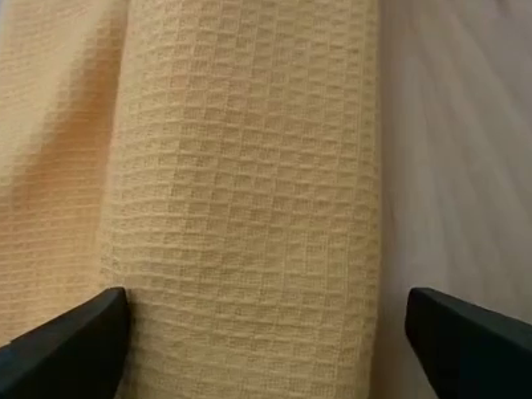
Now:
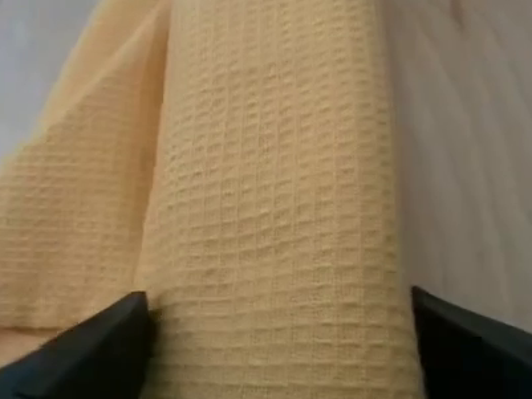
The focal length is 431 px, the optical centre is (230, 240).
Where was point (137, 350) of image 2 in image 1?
on the gripper
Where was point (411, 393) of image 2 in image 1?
moved
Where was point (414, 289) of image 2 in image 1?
on the gripper
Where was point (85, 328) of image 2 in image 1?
on the gripper
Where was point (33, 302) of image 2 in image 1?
out of view
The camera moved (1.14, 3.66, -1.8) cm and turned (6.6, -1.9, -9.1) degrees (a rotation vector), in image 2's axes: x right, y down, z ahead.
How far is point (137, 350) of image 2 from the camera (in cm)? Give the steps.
Match in image 1: it moves with the camera, so can't triangulate
Depth ≈ 9.5 cm
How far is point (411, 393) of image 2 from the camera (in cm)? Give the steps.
Match in image 1: it moved, so can't triangulate
Depth ≈ 8.1 cm
